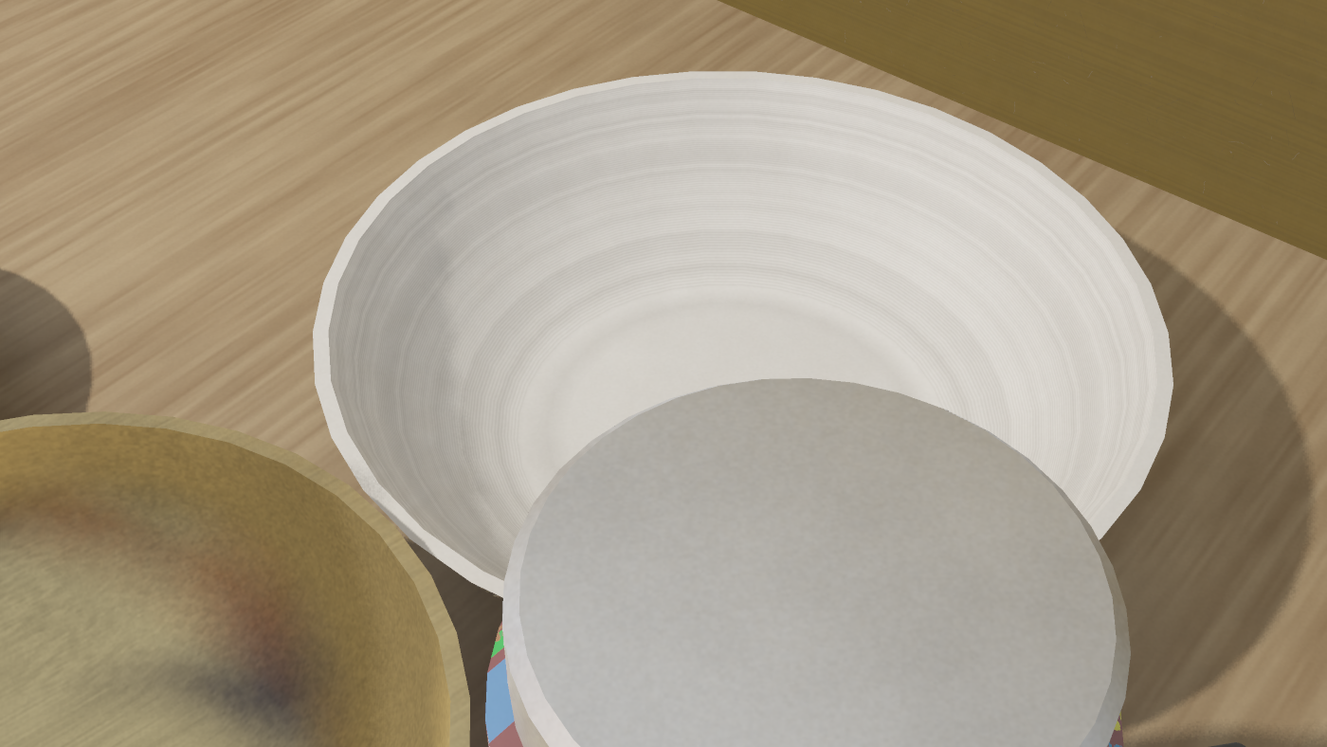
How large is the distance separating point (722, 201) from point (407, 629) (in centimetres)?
15.1

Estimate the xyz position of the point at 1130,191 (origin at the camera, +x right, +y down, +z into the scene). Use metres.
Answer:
(0.120, -0.047, 0.405)

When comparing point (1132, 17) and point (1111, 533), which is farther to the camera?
point (1132, 17)

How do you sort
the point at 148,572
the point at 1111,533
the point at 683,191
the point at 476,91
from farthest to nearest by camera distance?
1. the point at 476,91
2. the point at 683,191
3. the point at 1111,533
4. the point at 148,572

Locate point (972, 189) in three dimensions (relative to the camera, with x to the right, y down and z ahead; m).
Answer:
(0.070, -0.042, 0.357)

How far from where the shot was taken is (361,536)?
268 mm

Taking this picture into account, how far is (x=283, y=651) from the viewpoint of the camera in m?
0.281

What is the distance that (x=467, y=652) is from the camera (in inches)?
11.79

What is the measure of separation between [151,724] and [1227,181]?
0.321 meters

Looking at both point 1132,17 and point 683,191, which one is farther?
point 1132,17

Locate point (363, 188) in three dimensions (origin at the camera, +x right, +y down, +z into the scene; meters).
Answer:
(-0.077, -0.047, 0.402)

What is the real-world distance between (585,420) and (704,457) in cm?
14.8

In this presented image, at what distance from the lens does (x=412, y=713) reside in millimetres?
257

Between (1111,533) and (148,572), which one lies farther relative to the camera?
(1111,533)

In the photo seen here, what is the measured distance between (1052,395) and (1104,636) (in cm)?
15.8

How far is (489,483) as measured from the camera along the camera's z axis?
0.318 m

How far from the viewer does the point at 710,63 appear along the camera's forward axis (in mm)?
445

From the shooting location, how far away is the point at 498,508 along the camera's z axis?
31.2 cm

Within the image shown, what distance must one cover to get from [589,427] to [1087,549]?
168 millimetres

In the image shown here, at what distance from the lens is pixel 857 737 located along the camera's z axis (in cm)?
16.3

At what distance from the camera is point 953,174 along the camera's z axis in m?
0.360

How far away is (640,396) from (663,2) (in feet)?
0.558

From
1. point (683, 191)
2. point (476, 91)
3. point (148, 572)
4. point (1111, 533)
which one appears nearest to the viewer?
point (148, 572)
